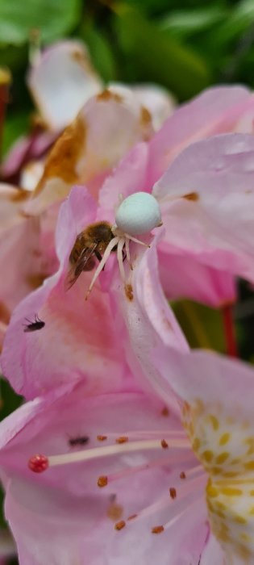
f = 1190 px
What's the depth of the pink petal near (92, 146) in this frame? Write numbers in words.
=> Twenty-two centimetres
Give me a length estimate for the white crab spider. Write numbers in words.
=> Two centimetres
